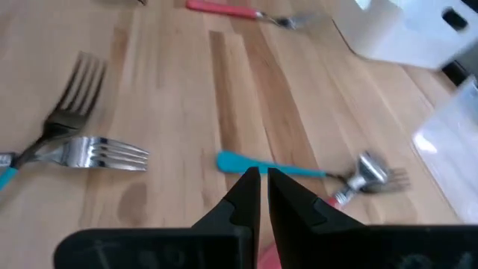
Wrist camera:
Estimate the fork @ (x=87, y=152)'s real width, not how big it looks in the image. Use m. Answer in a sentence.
From the image, the width of the fork @ (x=87, y=152) is estimated at 0.021 m.

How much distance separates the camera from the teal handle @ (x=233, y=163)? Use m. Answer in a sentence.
In this image, the depth of the teal handle @ (x=233, y=163) is roughly 0.199 m.

